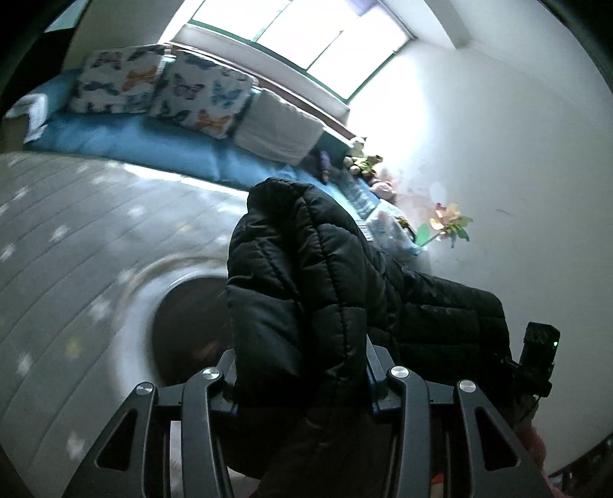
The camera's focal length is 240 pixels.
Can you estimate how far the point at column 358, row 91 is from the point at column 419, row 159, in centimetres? Somewhere around 157.3 cm.
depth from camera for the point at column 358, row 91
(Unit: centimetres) Looks like 264.4 cm.
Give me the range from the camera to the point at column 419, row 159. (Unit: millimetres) Roughly 2009 mm.
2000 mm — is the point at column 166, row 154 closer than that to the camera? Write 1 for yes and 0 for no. 1
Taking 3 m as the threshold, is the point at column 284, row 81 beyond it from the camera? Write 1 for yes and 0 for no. 0
